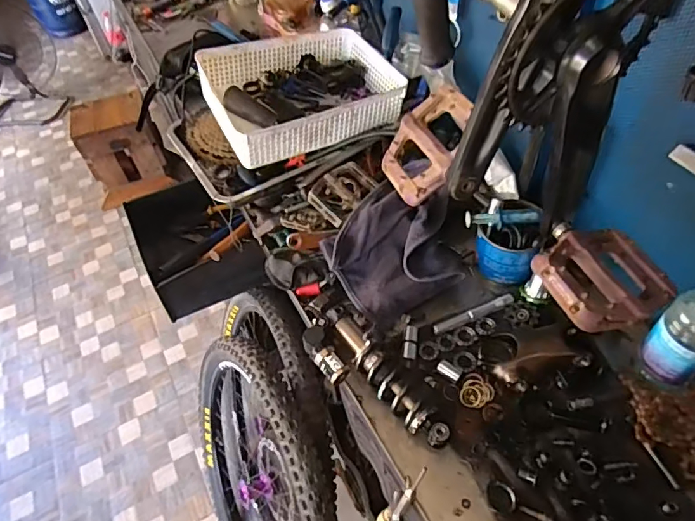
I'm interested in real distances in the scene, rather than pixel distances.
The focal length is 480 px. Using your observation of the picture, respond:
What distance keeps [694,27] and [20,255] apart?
229.9 centimetres

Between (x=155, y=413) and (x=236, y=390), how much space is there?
33.3 centimetres

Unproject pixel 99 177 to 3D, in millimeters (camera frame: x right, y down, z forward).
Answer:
(-1062, -358, 2059)

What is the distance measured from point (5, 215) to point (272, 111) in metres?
1.931

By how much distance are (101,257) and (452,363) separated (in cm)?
177.1

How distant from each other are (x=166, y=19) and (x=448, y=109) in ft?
4.247

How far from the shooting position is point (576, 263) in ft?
1.459

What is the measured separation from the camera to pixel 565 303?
414 mm

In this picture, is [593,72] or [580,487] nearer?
[593,72]

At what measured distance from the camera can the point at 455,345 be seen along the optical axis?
2.263 ft

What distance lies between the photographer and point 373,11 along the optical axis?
809 mm

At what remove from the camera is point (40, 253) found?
2.018 meters

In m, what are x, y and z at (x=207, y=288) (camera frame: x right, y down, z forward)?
(-0.311, 0.063, 1.068)

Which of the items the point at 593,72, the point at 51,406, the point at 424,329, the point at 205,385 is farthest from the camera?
the point at 51,406

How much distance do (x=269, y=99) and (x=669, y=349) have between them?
0.744 m

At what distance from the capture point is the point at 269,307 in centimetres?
102.6

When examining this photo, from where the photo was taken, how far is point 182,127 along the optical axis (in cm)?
91.6

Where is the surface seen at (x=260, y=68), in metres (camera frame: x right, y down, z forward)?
(-0.166, -0.368, 0.919)

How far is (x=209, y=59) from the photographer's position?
33.55 inches

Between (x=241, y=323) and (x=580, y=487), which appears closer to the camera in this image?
(x=580, y=487)

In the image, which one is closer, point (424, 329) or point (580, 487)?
point (580, 487)

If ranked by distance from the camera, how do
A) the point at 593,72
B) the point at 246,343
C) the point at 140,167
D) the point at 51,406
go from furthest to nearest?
the point at 140,167 > the point at 51,406 > the point at 246,343 > the point at 593,72

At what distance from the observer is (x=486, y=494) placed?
0.560 metres
